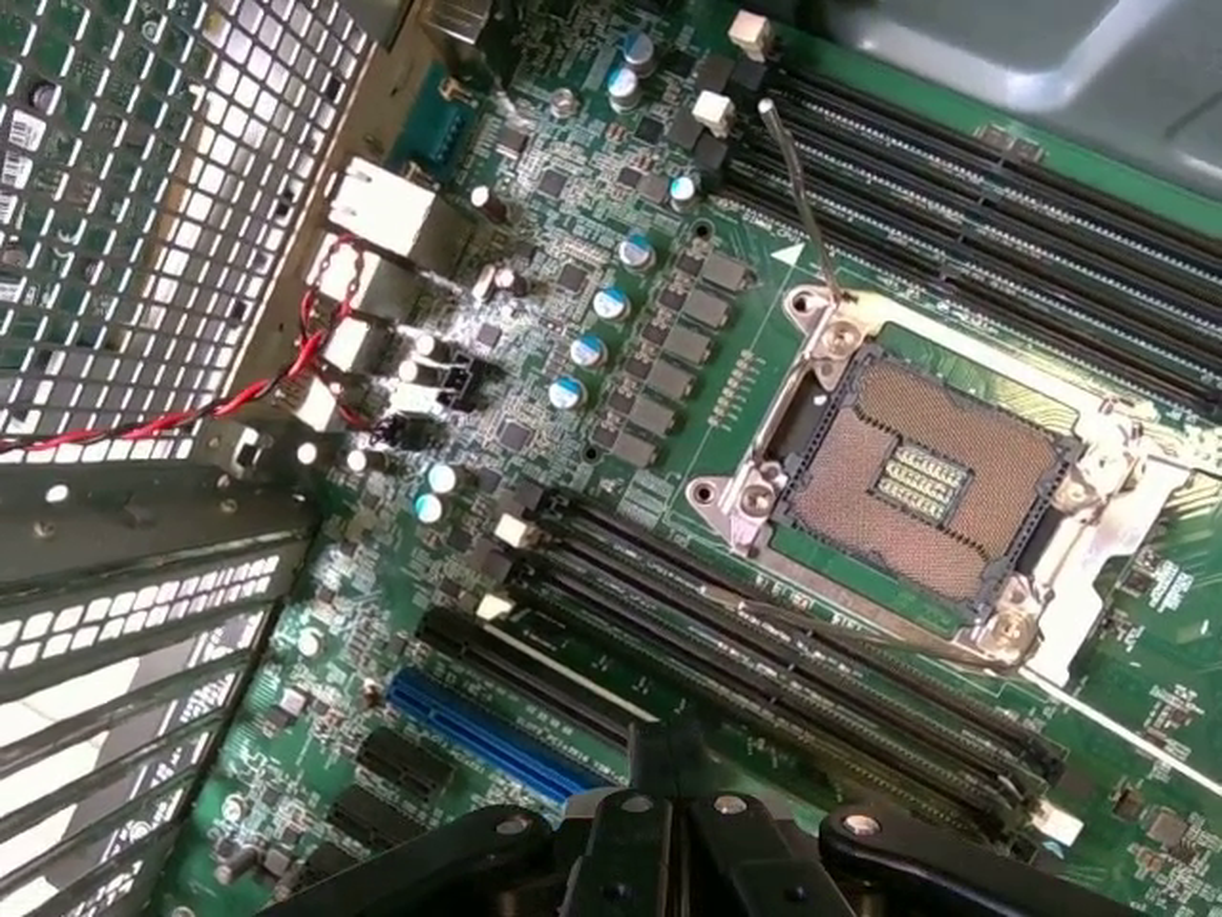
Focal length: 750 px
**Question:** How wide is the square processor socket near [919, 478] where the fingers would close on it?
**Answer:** The span of the square processor socket near [919, 478] from edge to edge is 6 cm.

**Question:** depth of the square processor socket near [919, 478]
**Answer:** The square processor socket near [919, 478] appears at a camera distance of 19 cm.

